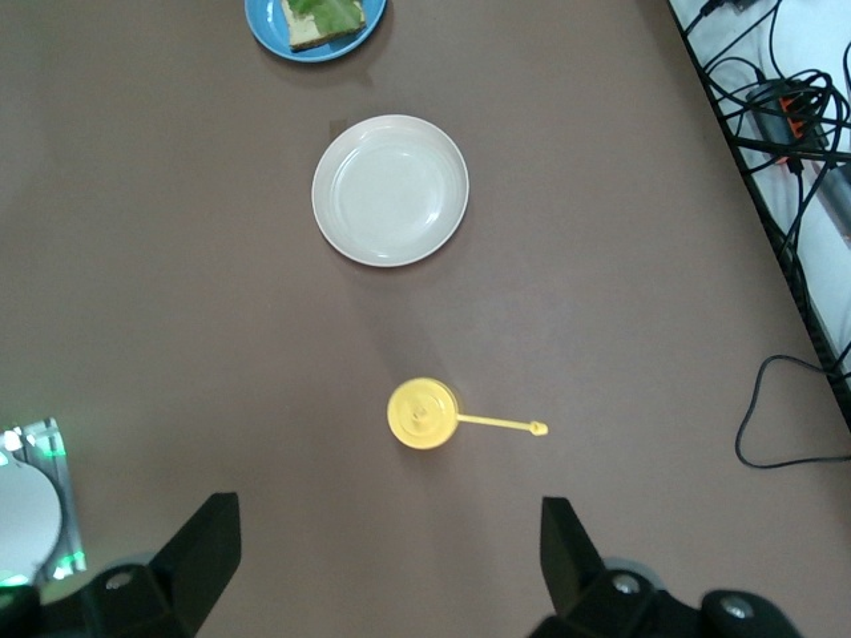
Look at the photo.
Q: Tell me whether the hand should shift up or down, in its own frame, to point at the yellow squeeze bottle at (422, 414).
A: down
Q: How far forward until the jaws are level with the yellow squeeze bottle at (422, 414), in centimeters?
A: 28.0 cm
